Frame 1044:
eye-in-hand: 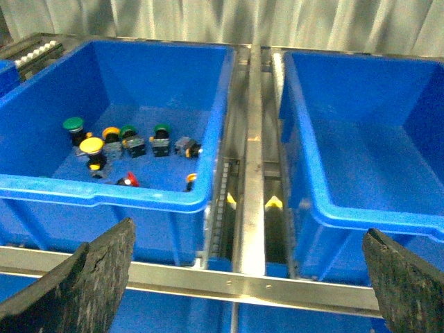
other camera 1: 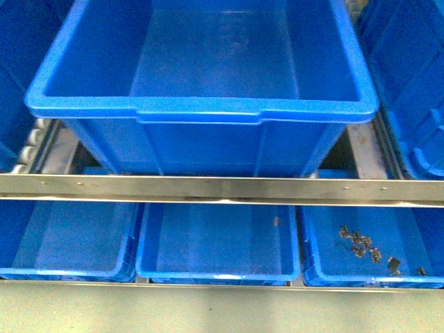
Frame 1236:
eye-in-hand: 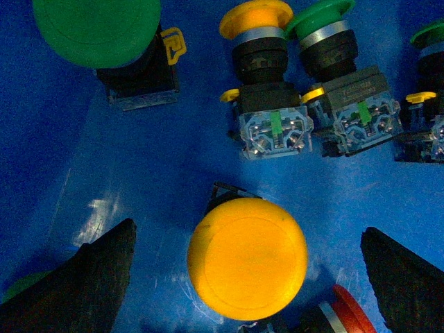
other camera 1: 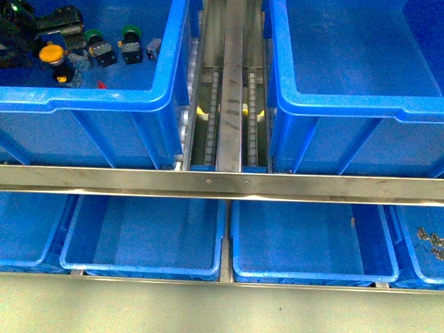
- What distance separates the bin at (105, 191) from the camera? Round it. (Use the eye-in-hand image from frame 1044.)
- About 0.30 m from the camera.
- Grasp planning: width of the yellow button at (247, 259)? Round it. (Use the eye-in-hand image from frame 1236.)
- My estimate is 0.04 m.
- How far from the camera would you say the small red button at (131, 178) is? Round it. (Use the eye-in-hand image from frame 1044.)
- I'd estimate 0.51 m.
